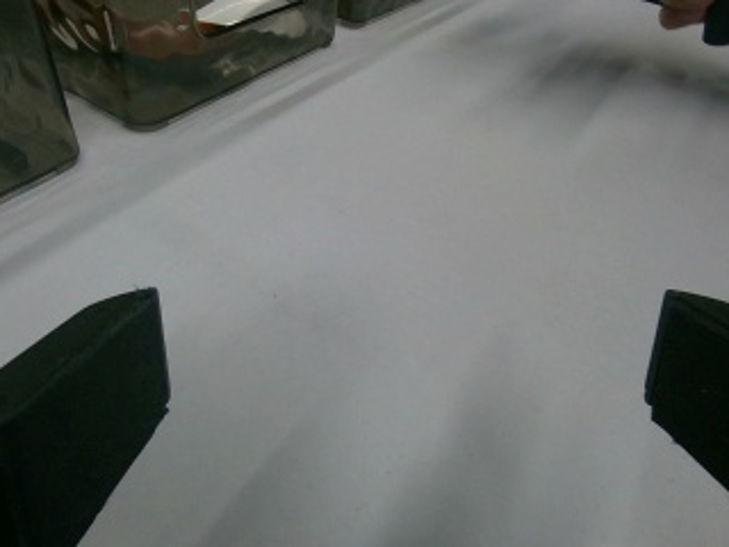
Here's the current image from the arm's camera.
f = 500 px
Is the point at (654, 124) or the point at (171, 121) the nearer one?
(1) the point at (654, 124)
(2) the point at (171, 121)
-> 2
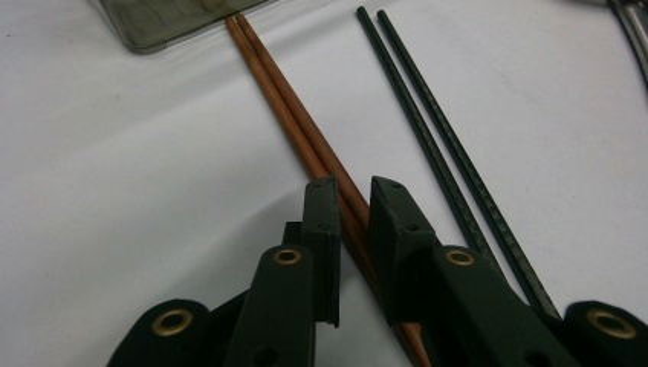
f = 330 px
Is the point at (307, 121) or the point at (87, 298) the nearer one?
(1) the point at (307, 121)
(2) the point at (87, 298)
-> 2
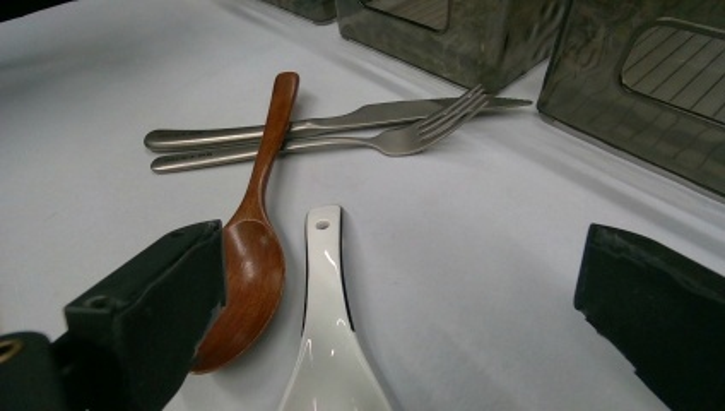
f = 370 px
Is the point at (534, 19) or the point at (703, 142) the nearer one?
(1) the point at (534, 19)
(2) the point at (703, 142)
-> 2
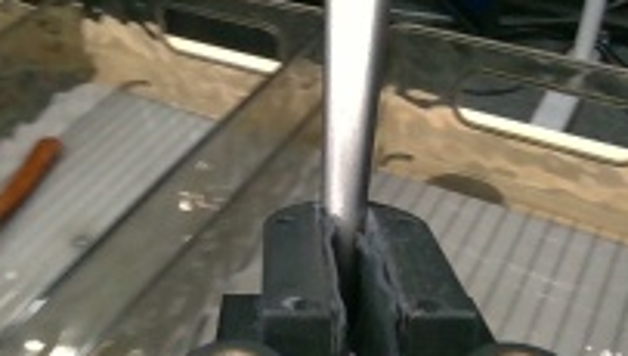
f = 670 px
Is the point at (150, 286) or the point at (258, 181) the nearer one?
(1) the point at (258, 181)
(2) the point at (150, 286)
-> 2
